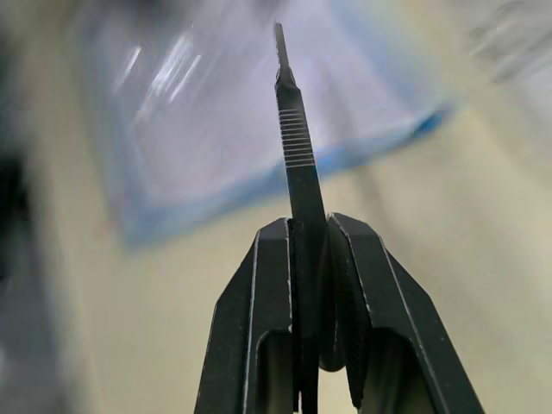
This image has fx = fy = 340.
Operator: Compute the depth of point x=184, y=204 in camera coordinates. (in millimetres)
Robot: 175 mm
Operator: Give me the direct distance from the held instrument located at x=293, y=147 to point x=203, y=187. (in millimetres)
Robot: 86 mm
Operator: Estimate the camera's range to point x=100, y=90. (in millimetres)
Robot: 198 mm
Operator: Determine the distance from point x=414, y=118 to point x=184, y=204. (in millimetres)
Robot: 143 mm
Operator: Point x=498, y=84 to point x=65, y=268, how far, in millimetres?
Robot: 283 mm
